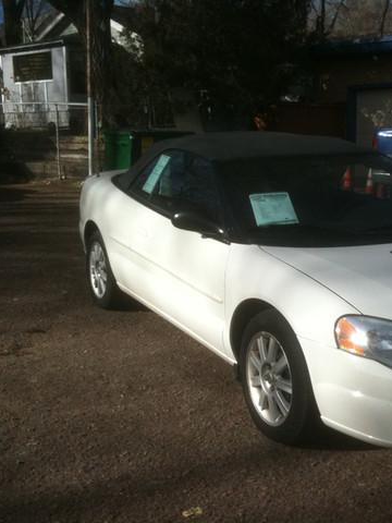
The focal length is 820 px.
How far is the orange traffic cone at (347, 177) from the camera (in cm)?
514.1
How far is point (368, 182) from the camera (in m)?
5.227
